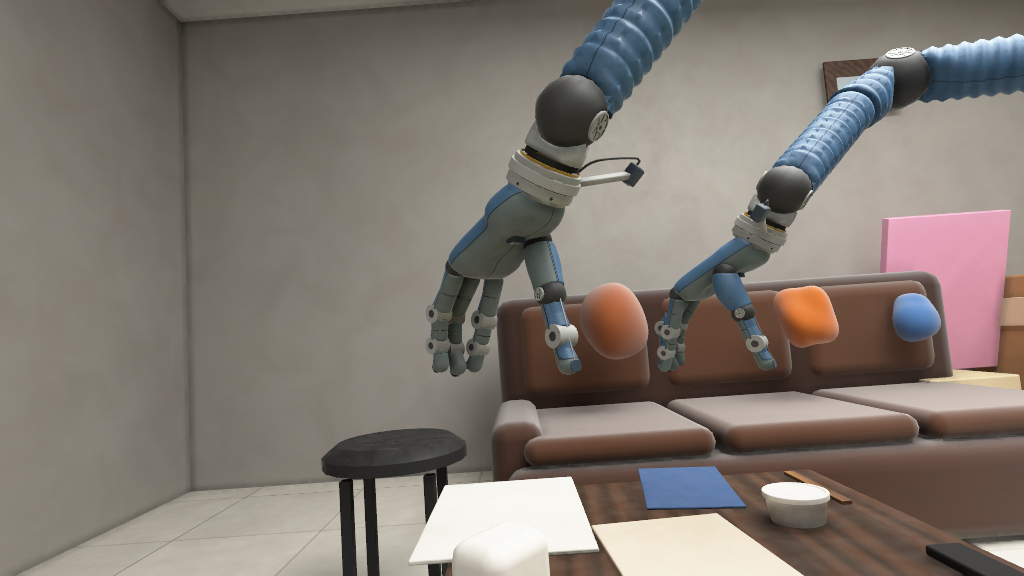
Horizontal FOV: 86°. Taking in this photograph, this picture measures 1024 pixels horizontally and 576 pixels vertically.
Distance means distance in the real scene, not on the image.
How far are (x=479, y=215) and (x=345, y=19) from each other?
55.72 inches

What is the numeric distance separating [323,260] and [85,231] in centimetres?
107.4

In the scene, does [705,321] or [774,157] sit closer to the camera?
[705,321]

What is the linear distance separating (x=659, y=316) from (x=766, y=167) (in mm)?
1276

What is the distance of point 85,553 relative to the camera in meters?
2.152

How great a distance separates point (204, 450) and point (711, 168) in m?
3.244

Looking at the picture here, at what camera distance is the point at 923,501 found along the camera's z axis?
167.5cm

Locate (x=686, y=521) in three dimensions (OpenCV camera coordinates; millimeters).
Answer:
(302, 404, 957)

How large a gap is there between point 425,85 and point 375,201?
2.424ft

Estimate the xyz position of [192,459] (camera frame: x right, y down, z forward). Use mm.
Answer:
(-1759, 944, 3043)

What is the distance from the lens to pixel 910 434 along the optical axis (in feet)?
5.725

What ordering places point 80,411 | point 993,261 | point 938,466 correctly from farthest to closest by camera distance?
point 993,261, point 80,411, point 938,466

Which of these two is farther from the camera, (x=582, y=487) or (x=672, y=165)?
(x=672, y=165)

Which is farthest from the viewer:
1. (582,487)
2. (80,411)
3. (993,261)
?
(993,261)

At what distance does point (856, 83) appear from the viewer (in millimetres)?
1042

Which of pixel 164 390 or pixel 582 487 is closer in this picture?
pixel 582 487

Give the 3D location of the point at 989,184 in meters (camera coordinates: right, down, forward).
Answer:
(2.704, -0.586, 3.131)

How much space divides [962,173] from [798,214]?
0.965 meters

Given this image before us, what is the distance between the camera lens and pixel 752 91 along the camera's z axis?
3190 mm

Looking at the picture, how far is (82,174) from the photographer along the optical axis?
7.927 feet

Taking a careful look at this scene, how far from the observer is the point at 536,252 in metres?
0.691

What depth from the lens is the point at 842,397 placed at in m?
2.267

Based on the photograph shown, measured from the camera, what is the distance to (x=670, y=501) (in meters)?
1.074
